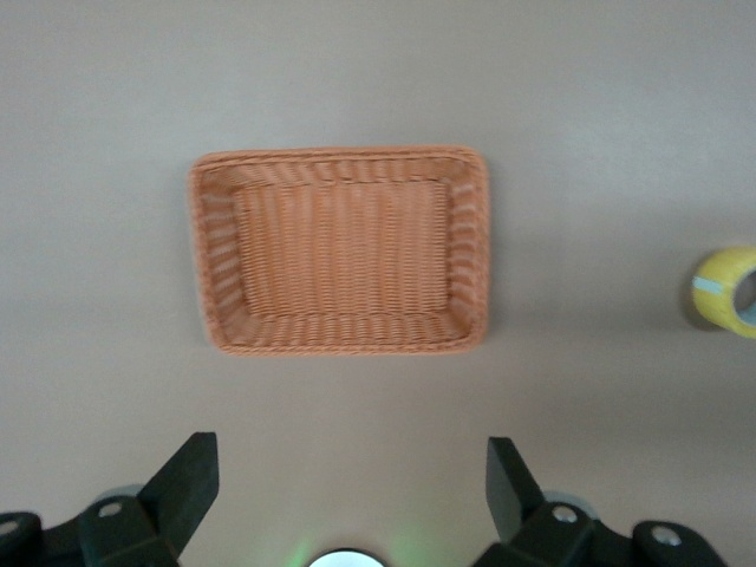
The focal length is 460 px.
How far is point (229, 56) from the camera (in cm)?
54.9
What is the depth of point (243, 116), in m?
0.564
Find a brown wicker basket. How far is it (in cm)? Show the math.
Pixel: (337, 251)
Edges: (196, 253), (488, 248)
Size in the image = sqrt((488 - 196)**2 + (253 - 248)**2) = 292 px
Real size ~ 34.5 cm
Depth = focal length * real size / size in the image = 460 * 34.5 / 292 = 54.3 cm
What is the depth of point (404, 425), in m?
0.652
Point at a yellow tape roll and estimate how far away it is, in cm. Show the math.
Pixel: (725, 268)
Edges: (724, 249), (724, 326)
Size in the image = 326 - 249 = 77 px
Real size ~ 9.9 cm
Depth = focal length * real size / size in the image = 460 * 9.9 / 77 = 59.1 cm
